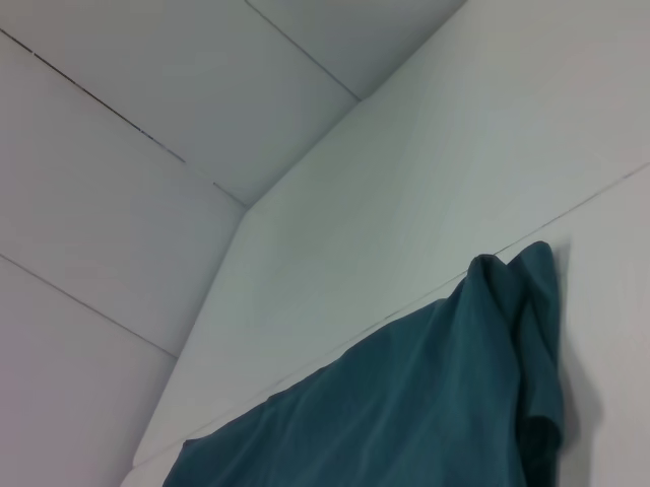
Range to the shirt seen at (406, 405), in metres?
roughly 0.437 metres
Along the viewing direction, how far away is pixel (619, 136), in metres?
roughly 0.429 metres
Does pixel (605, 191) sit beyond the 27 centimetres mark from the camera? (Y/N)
Y
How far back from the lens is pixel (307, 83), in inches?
roughly 42.1 inches
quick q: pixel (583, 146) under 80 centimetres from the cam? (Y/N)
Y
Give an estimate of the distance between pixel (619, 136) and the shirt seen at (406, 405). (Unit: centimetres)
roughly 23.8 centimetres
